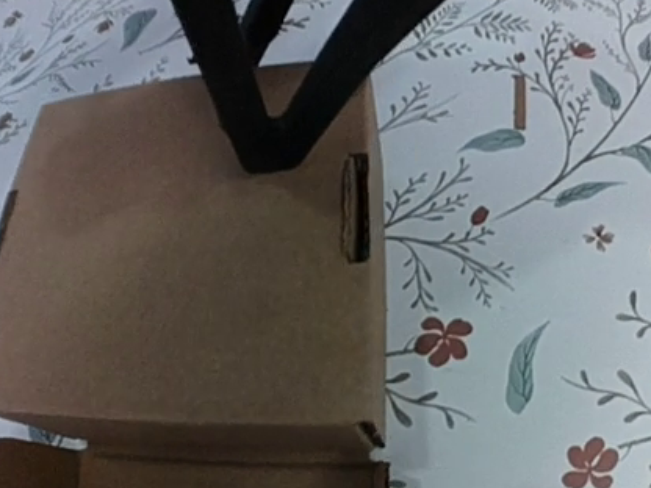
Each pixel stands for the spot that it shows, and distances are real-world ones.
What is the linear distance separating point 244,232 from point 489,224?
96 mm

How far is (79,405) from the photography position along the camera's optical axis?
0.112 metres

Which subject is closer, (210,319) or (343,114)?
(210,319)

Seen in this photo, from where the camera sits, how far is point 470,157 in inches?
7.79

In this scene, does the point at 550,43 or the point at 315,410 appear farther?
the point at 550,43

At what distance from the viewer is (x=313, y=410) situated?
0.105 meters

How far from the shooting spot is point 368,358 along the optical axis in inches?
4.29

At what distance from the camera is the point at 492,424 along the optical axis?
153 millimetres

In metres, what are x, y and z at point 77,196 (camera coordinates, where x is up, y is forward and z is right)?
(0.014, 0.140, -0.070)

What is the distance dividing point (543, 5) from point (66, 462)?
286mm

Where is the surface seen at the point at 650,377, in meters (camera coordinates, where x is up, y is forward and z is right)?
(-0.043, 0.149, 0.107)

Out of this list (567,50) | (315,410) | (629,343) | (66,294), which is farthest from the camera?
(567,50)

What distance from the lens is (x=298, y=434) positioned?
0.114m

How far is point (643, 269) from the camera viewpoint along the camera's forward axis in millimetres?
166

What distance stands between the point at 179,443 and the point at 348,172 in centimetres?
8.4

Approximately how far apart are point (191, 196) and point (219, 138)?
0.061ft

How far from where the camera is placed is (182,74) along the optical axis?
0.245m

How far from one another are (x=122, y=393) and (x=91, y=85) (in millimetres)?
199

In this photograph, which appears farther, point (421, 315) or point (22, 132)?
point (22, 132)

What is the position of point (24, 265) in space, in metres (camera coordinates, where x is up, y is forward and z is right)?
(-0.004, 0.133, -0.084)

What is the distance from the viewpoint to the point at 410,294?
0.177 metres

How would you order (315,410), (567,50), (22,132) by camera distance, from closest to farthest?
(315,410)
(567,50)
(22,132)

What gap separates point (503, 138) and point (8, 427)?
0.743 ft
